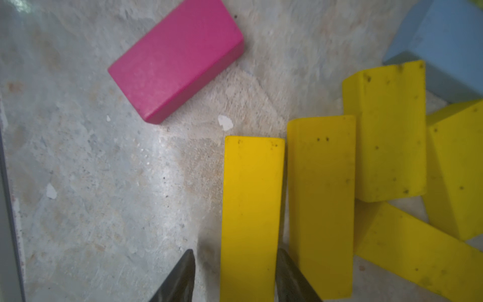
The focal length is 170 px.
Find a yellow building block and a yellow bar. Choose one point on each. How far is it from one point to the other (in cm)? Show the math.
Yellow building block: at (383, 92), depth ≈ 8.1 cm
Yellow bar: at (396, 241), depth ≈ 8.9 cm
Difference in the image plane ≈ 7.1 cm
Depth difference = 8.9 − 8.1 = 0.8 cm
Straight-line distance = √(difference in the image plane² + depth difference²) = √(7.1² + 0.8²) = 7.1 cm
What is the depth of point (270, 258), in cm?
8.7
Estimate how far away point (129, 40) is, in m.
0.093
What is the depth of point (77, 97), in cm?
9.6
